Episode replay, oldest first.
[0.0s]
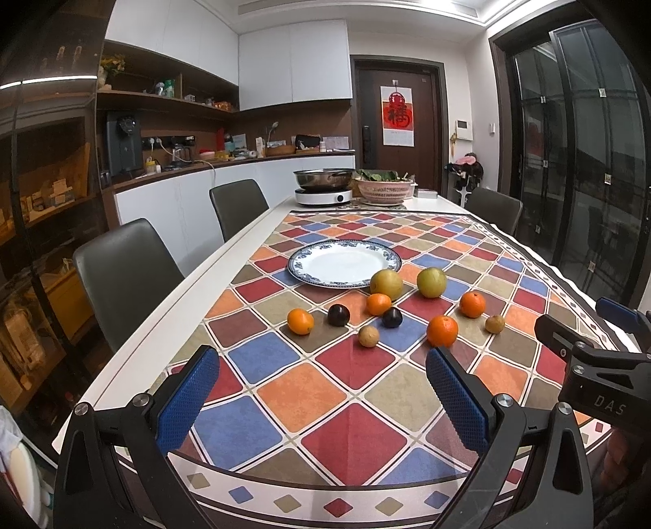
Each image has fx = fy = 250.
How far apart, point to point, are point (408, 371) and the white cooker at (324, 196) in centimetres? ~83.1 cm
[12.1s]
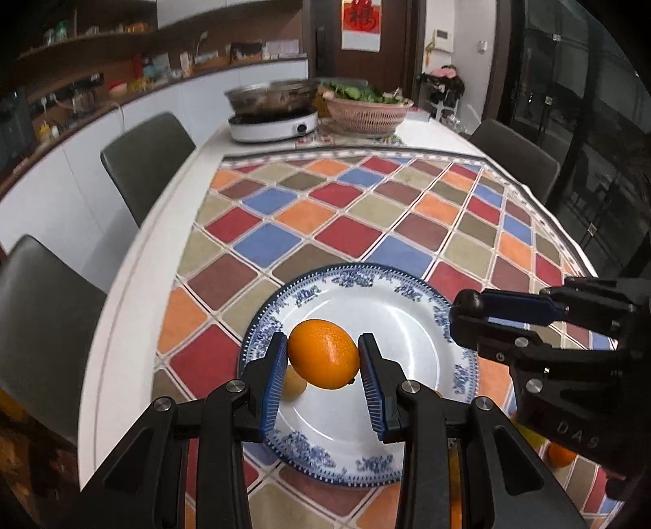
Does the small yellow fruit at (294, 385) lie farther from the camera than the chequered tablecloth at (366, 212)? nope
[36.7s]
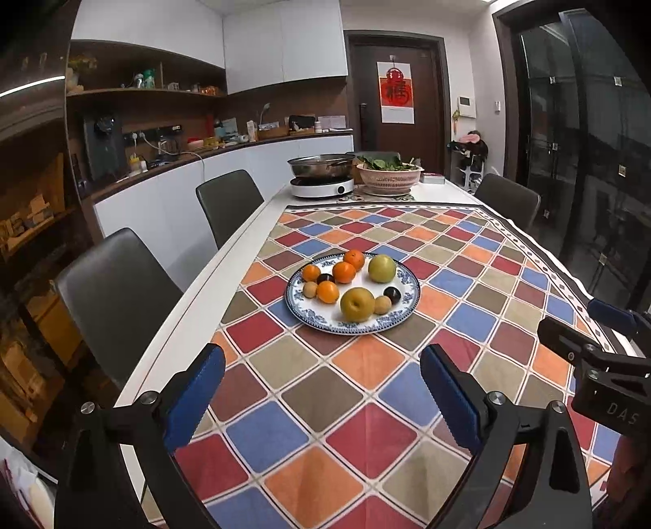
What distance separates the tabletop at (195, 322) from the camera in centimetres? ~37.7 cm
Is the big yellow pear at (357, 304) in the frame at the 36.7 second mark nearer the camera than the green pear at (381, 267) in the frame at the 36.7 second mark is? yep
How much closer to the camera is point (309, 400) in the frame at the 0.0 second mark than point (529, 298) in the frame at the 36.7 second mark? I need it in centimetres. 11.7 cm
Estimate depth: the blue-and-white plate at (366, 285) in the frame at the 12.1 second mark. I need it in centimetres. ~26.1 cm
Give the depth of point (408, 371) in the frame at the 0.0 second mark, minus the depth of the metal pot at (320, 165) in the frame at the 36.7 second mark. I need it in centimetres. -57.5 cm
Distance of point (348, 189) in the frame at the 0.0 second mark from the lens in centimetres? ~103.1 cm
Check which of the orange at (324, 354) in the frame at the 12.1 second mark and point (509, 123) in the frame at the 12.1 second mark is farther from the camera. point (509, 123) in the frame at the 12.1 second mark
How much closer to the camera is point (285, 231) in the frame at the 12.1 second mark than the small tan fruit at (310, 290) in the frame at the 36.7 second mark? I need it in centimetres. 6.1 cm
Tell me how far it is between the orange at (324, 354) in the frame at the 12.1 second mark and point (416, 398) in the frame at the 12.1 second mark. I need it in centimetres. ~4.4 cm
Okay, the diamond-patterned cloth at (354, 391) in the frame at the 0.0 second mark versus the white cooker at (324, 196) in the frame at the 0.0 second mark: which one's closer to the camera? the diamond-patterned cloth
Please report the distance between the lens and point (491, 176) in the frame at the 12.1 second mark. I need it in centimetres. ~48.9 cm
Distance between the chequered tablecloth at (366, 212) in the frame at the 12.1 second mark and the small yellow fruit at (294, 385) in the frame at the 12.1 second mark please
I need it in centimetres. ~26.9 cm
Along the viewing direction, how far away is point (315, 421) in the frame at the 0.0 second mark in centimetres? ~20.1 cm
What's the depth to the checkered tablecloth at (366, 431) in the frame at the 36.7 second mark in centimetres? ~21.4 cm
